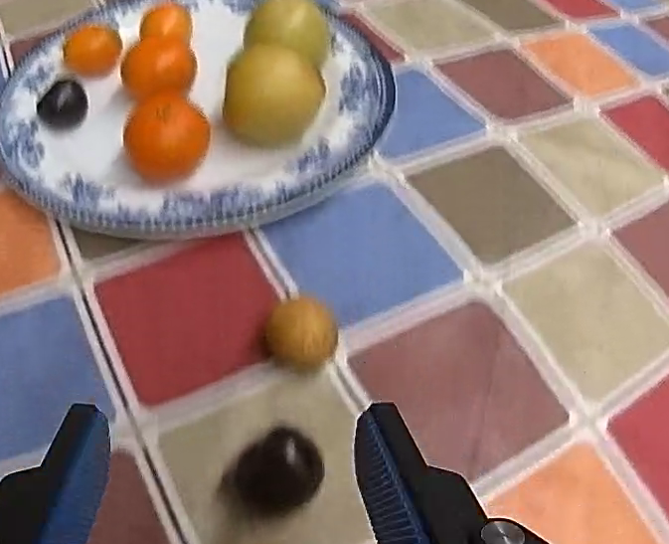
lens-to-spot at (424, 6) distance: 40.3 centimetres
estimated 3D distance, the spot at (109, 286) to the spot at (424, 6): 29.8 centimetres
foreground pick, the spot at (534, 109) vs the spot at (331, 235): the spot at (331, 235)
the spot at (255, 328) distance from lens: 23.6 centimetres
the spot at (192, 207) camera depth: 25.5 centimetres
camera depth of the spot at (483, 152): 31.0 centimetres
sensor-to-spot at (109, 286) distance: 24.2 centimetres
